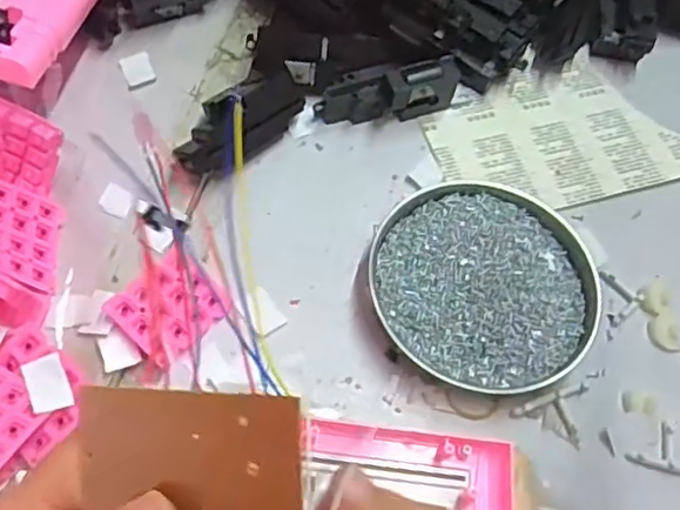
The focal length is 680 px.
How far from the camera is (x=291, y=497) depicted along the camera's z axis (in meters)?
0.19

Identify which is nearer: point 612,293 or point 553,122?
point 612,293

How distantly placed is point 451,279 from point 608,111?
196 mm

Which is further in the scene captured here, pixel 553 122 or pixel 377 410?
pixel 553 122

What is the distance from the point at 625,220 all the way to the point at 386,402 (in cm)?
21.1

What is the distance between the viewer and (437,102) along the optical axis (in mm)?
487

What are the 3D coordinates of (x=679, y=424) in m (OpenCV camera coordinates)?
(0.195, 0.098, 0.402)

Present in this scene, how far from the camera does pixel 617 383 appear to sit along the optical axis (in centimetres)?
41.4

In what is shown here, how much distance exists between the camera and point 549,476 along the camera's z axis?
0.39 meters

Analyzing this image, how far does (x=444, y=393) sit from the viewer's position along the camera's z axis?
400mm

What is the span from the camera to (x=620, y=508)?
381 millimetres

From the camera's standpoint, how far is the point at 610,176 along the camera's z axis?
47.9cm

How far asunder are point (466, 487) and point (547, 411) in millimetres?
85

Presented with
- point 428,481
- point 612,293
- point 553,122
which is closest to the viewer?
point 428,481

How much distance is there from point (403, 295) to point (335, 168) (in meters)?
0.11

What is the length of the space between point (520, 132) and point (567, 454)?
0.22 meters

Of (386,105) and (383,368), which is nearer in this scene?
(383,368)

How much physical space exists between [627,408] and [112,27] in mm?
418

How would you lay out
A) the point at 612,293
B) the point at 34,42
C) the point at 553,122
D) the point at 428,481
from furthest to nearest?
the point at 553,122 → the point at 612,293 → the point at 34,42 → the point at 428,481

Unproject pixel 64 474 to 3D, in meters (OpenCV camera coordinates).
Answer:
(-0.083, 0.066, 0.201)

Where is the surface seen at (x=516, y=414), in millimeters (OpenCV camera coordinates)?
(101, 92, 398)

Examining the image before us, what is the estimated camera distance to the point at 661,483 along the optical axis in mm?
391

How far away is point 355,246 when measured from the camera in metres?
0.44
